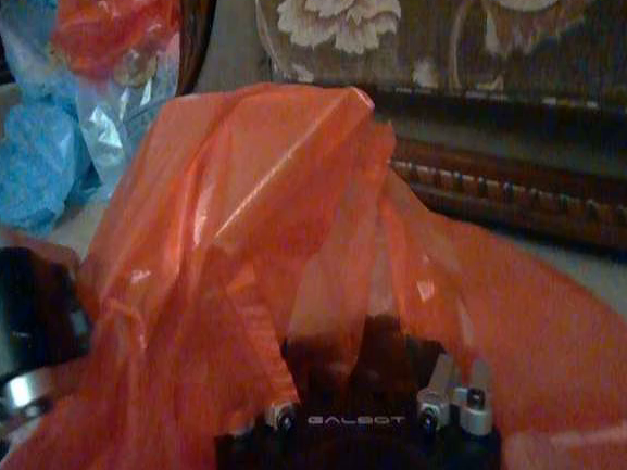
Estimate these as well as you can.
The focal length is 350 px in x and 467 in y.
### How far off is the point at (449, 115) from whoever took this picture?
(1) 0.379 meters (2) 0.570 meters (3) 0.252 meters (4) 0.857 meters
(2)

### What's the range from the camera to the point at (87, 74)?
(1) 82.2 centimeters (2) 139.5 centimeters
(1)

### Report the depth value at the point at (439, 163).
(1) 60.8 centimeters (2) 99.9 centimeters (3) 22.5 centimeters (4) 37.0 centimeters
(1)

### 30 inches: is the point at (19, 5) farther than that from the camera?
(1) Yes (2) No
(1)

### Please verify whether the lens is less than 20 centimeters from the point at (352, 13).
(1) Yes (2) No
(2)

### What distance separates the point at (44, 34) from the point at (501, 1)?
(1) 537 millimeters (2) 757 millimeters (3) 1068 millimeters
(3)

